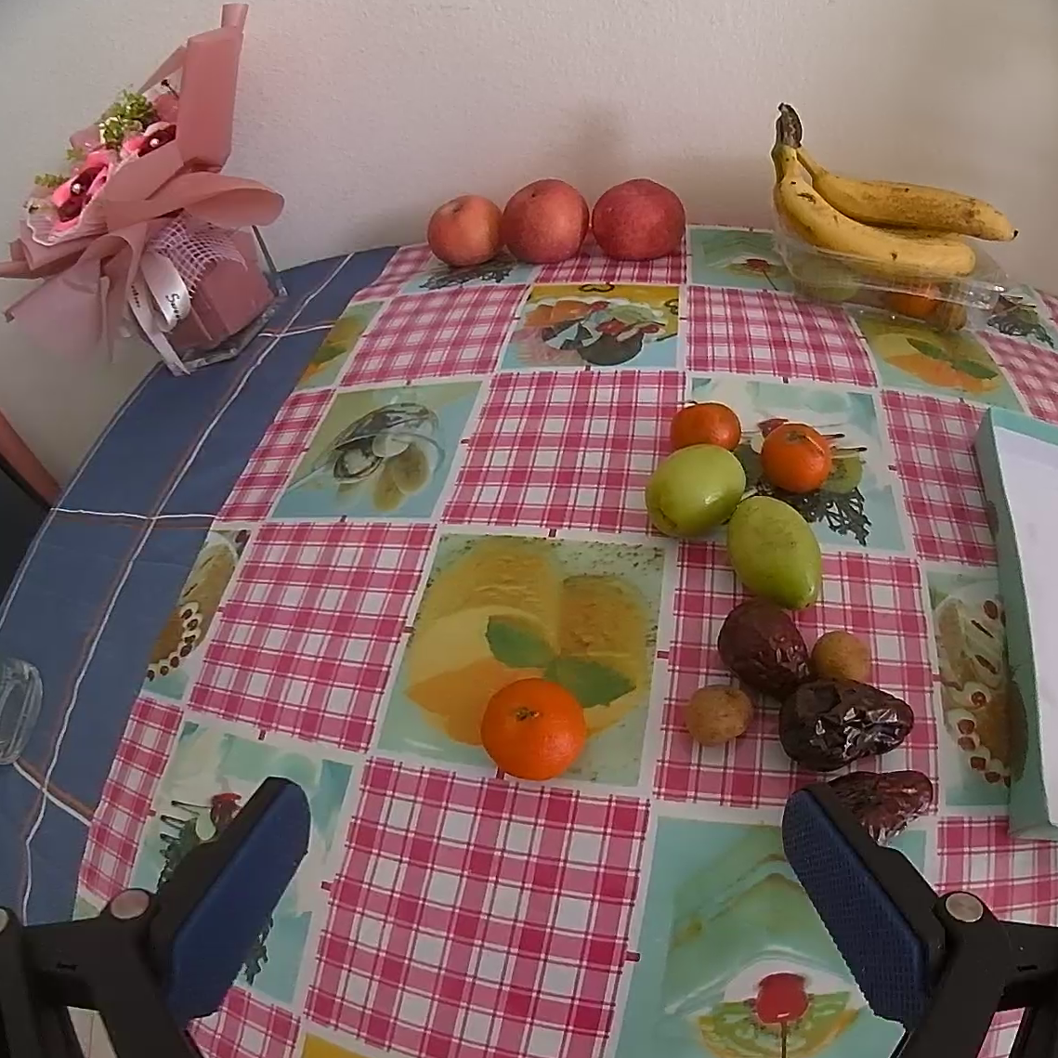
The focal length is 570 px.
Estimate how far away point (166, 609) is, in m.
0.31
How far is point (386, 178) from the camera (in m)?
0.45
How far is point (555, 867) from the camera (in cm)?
20.4
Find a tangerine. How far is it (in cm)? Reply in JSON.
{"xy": [533, 730], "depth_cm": 20.2}
